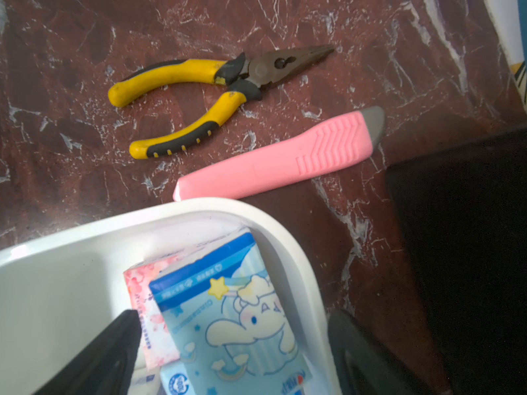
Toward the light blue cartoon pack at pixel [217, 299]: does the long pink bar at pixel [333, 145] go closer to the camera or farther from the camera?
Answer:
Closer
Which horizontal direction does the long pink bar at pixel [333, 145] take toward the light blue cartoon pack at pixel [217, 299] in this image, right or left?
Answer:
Left
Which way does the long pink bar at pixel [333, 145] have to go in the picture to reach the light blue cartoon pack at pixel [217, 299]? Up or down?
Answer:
Down
